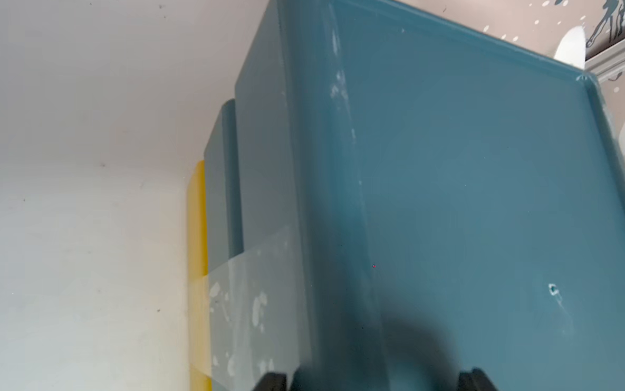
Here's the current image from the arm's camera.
**Range to the point at (590, 69)? Give it in centimeters. Roughly is fine.**
64 centimetres

**Range to the point at (16, 350)? Give it in centimeters. Roughly is fine.**
24 centimetres

**Range to the point at (494, 204)? Give it in centimeters. Roughly is fine.**
12 centimetres

**Range to the point at (470, 349)? Give it in centimeters. Roughly is fine.**
10 centimetres

**Range to the point at (113, 327)? Give it in centimeters. Roughly is fine.**
26 centimetres

**Range to the point at (352, 377)? Give it in centimeters. Roughly is fine.**
8 centimetres

